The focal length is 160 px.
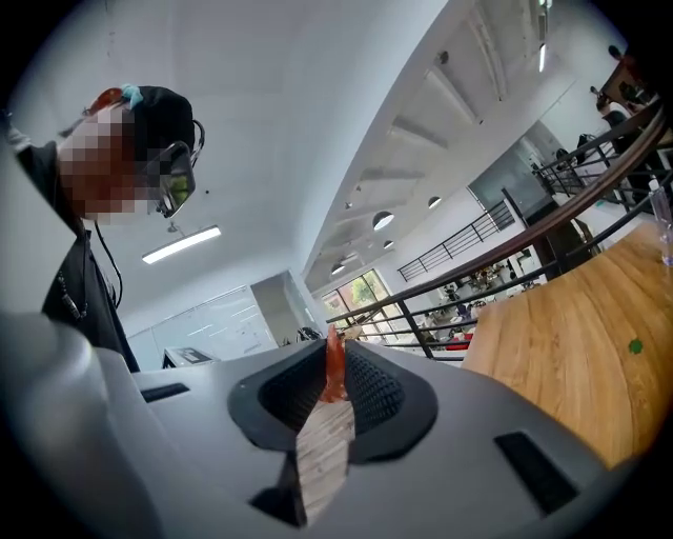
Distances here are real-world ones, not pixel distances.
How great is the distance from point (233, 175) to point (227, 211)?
0.664 m

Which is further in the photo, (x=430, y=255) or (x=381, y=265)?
(x=381, y=265)

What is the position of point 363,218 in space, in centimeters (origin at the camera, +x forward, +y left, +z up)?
(505.9, -90.6, 164.6)

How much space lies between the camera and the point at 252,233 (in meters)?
2.902

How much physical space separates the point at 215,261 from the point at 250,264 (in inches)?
26.80

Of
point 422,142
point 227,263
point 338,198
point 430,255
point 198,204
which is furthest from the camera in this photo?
point 430,255

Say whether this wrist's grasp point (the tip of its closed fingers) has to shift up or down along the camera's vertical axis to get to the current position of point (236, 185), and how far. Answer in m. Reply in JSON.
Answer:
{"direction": "up", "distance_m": 1.296}

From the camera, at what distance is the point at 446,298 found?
21.675 ft

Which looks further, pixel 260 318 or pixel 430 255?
pixel 430 255

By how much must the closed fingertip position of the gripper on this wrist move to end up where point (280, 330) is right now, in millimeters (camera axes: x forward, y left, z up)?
(4693, 1781, -1931)

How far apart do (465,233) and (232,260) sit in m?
6.496

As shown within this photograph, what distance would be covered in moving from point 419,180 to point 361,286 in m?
4.733

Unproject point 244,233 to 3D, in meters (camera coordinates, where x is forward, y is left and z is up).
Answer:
(2.819, 1.774, 0.688)

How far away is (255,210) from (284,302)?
10.965 feet

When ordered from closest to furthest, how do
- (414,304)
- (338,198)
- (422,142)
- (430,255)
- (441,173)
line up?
(338,198) → (422,142) → (441,173) → (430,255) → (414,304)

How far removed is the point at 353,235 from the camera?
19.425 ft

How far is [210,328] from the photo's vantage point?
82.56 inches

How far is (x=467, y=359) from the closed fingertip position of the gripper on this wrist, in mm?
686

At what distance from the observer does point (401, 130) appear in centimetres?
261.6

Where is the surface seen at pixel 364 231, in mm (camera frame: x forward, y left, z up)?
(5984, -1102, 1442)

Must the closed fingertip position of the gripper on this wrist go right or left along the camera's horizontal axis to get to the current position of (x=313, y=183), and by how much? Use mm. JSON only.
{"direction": "left", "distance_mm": 226}

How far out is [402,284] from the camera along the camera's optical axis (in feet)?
23.602

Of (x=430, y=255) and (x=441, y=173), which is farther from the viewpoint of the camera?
(x=430, y=255)

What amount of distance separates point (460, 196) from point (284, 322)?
22.976 feet

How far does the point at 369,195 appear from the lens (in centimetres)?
414.7

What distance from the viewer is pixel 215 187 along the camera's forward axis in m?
1.828

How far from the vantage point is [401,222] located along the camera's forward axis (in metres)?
6.102
